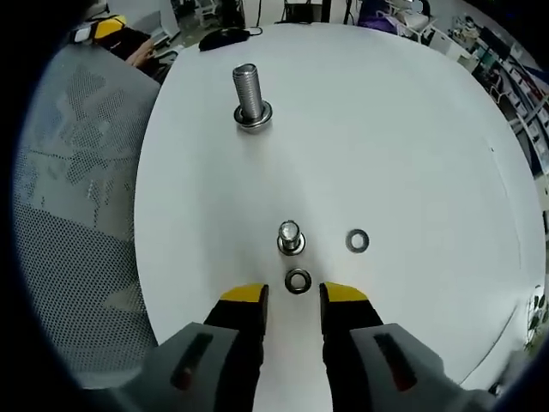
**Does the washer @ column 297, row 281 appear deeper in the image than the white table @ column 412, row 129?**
No.

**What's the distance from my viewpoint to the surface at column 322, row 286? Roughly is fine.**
I'd estimate 11 cm.

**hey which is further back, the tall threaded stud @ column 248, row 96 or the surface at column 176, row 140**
That would be the surface at column 176, row 140.

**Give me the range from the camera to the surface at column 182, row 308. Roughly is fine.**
About 12 cm.

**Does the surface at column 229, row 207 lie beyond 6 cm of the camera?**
Yes.

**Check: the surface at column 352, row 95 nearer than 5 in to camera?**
No.

